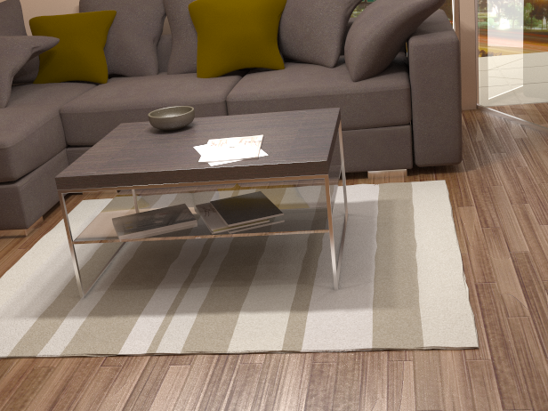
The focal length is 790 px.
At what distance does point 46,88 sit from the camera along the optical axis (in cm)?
505

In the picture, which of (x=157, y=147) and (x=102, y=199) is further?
(x=102, y=199)

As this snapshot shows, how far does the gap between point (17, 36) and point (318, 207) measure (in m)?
2.62

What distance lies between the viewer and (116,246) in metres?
3.90

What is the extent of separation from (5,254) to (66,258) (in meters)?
0.38

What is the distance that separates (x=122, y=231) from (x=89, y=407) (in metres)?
0.90

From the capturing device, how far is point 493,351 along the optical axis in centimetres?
267

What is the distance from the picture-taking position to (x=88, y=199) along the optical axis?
4692mm

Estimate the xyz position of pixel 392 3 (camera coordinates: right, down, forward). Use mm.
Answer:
(656, -1118, 4371)

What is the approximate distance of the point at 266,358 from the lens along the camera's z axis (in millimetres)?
2778

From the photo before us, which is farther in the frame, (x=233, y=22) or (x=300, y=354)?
(x=233, y=22)

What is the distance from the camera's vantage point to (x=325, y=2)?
472cm

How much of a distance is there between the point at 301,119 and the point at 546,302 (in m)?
1.37

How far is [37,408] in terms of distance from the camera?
2631mm

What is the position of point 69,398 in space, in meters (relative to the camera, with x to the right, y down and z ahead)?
(-0.69, 0.65, 2.67)

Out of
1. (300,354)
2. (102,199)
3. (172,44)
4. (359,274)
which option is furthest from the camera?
(172,44)

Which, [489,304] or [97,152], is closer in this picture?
[489,304]

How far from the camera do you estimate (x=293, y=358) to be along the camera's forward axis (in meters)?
2.76

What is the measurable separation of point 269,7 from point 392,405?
10.2ft

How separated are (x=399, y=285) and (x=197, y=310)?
0.82 m

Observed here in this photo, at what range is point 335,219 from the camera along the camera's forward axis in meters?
3.95

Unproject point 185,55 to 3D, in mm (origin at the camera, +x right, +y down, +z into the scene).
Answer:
(-574, -971, 5119)

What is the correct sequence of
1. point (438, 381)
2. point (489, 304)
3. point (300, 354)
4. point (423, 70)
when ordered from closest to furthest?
point (438, 381), point (300, 354), point (489, 304), point (423, 70)
